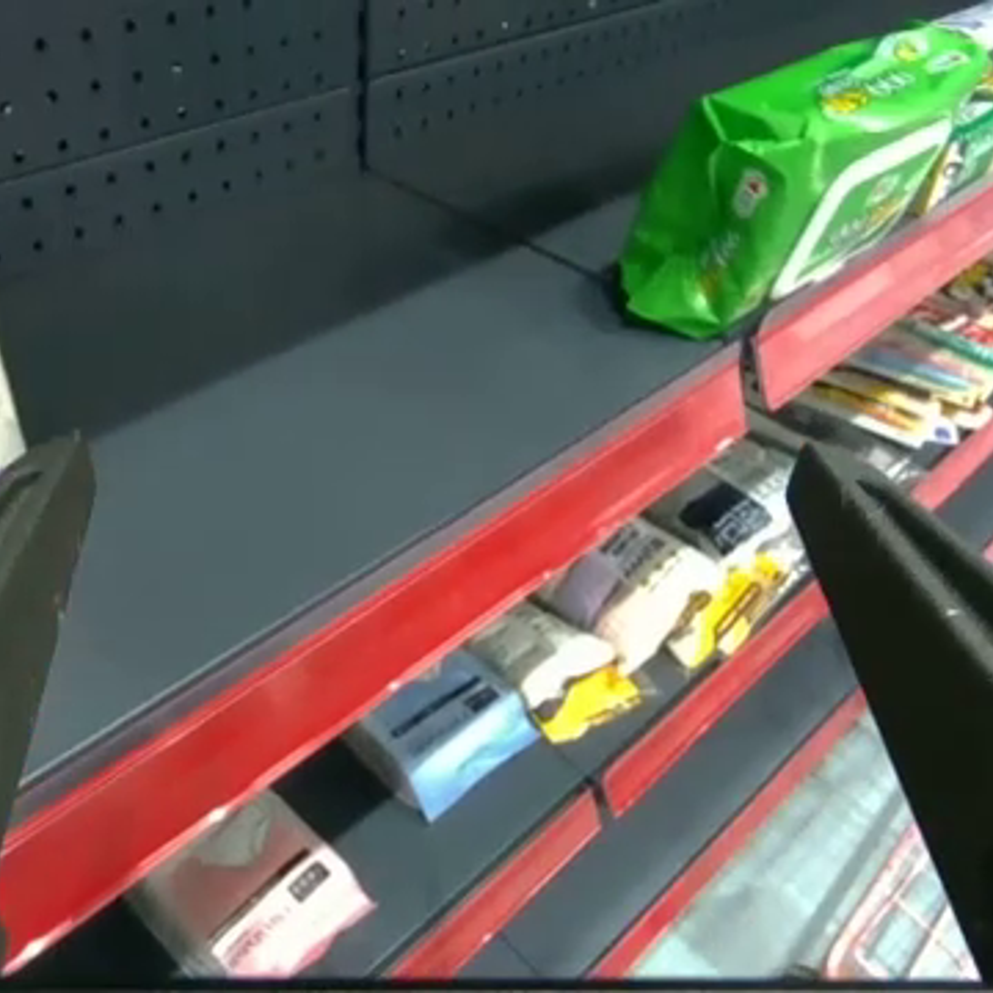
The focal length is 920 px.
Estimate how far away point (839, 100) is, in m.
0.420
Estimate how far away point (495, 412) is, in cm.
41.7
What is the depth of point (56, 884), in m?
0.300
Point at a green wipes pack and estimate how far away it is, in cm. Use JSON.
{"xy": [823, 166], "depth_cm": 39.4}
